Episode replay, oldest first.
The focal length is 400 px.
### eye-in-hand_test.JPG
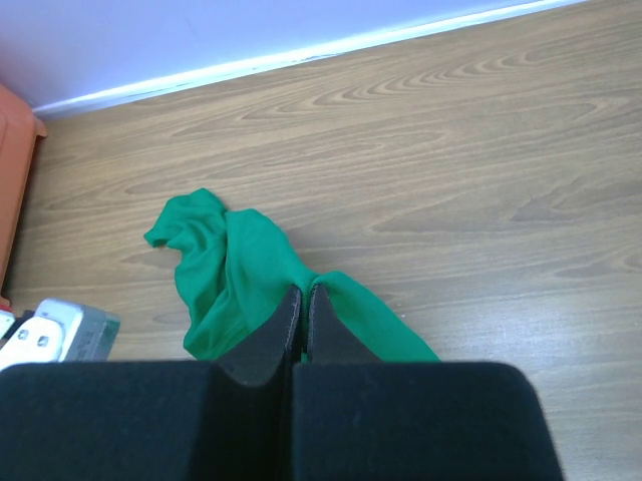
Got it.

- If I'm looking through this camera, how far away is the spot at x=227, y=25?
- 47.4 cm
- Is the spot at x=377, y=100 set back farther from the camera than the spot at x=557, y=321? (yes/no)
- Yes
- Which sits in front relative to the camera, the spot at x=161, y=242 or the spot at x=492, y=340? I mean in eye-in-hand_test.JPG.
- The spot at x=492, y=340
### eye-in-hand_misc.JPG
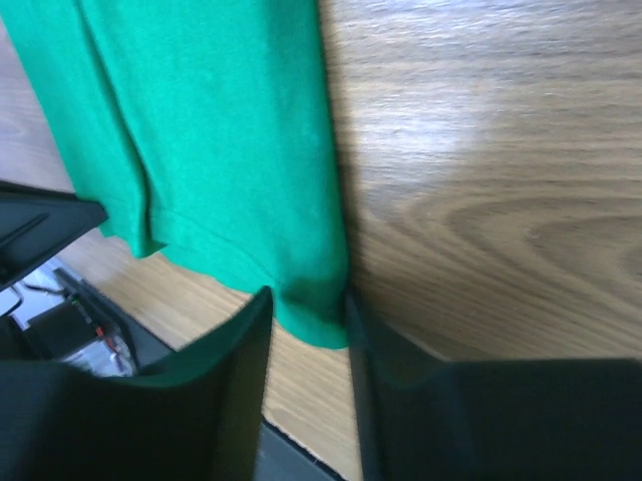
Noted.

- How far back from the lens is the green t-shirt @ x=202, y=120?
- 15.7 cm
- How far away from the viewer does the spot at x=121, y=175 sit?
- 22.2 cm
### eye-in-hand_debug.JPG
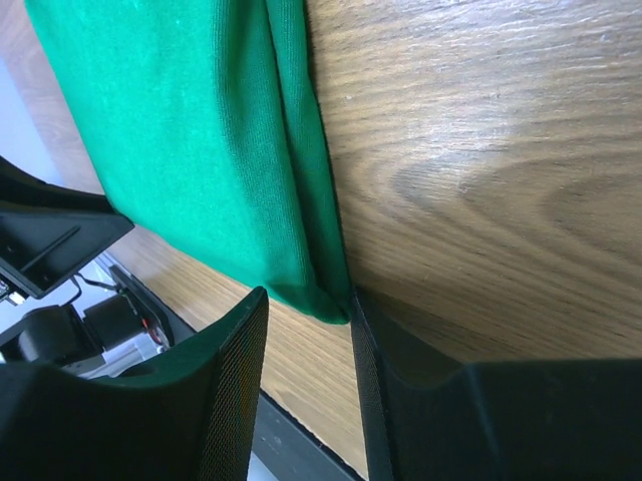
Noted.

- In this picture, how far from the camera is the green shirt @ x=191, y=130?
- 15.0 cm
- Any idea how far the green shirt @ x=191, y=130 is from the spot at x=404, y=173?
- 8.7 cm
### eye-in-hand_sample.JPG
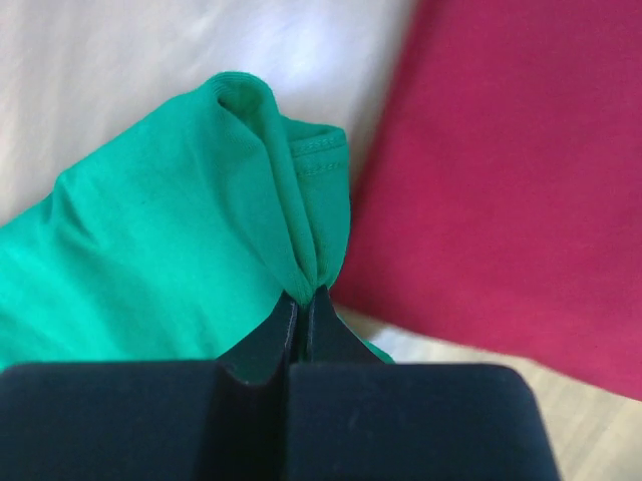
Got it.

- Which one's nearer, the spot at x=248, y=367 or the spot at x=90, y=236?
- The spot at x=248, y=367
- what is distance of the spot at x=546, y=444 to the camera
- 3.0 cm
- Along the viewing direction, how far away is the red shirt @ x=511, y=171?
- 17.8 cm
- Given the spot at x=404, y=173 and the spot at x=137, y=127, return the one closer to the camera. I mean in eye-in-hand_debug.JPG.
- The spot at x=404, y=173
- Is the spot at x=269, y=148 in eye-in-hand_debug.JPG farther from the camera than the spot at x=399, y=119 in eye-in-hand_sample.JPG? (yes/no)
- No
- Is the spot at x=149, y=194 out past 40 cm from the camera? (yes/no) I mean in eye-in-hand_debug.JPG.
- No
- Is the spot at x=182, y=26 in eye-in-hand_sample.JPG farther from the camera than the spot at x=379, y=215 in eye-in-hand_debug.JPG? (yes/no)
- Yes
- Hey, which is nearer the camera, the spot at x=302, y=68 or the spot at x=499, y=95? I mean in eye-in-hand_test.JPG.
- The spot at x=499, y=95
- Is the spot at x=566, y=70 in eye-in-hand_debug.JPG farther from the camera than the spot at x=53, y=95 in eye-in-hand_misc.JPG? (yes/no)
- No
